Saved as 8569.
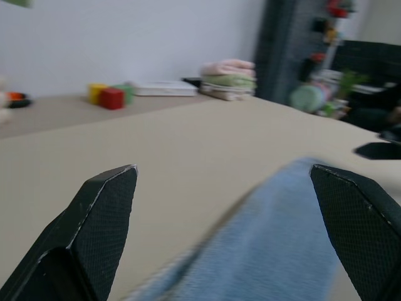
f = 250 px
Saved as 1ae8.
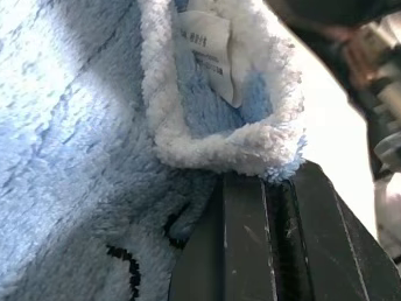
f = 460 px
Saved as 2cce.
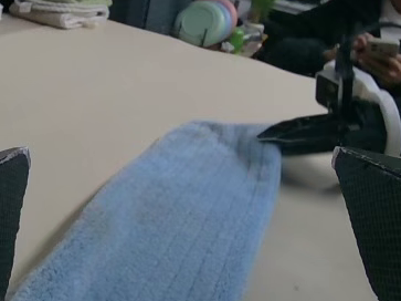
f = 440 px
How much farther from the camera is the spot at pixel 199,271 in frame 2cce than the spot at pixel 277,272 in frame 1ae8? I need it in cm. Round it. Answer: 18 cm
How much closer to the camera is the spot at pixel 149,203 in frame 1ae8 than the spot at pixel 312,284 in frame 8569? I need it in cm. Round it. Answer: 10 cm
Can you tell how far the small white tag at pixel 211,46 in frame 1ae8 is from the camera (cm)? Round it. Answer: 10 cm
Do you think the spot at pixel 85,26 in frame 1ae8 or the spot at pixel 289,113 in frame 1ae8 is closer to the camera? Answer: the spot at pixel 289,113 in frame 1ae8
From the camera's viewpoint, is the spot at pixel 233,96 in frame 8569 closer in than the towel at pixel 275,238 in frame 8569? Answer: nope
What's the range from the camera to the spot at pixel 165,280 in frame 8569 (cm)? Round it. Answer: 18 cm
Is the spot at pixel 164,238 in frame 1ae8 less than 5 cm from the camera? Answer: nope
